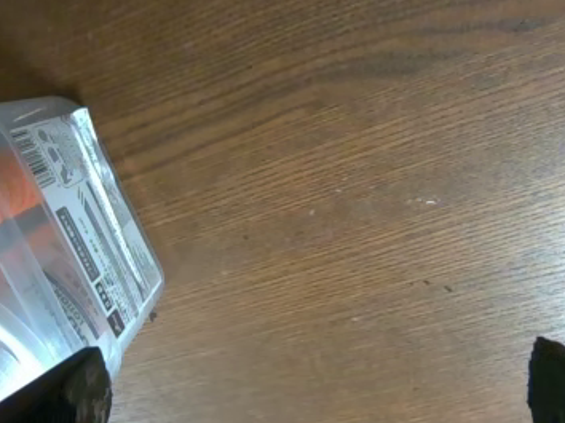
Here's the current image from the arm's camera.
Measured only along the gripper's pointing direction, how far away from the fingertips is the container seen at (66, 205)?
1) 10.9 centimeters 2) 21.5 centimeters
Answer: 1
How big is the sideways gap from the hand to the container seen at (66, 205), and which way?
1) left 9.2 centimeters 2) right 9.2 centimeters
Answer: 1
